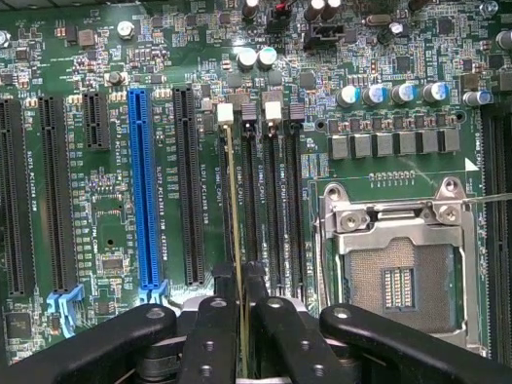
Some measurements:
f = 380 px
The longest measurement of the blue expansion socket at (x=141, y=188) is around 9.1 centimetres.
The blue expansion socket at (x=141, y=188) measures 1.1 centimetres across.
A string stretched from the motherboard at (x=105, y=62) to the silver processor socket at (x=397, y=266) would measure 16.9 centimetres.
